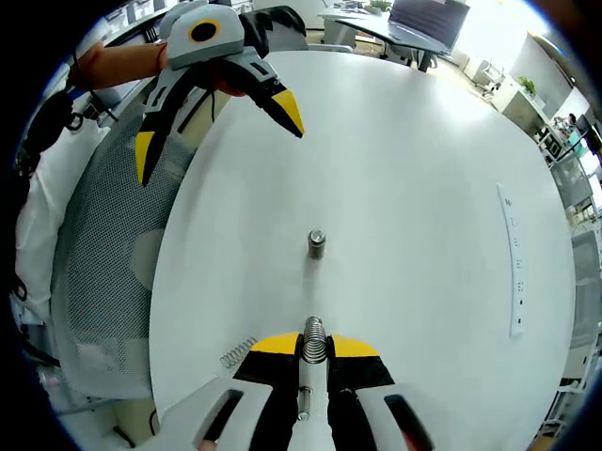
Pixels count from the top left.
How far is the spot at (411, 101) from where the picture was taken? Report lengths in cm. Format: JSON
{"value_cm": 31.9}
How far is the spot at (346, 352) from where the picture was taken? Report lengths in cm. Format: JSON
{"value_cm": 8.6}
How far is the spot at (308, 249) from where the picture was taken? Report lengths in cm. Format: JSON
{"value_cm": 22.4}
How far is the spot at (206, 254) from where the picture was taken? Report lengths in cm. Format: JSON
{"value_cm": 22.5}
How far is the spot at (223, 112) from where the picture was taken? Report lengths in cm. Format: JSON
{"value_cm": 30.5}
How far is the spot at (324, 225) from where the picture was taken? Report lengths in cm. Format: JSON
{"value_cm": 23.4}
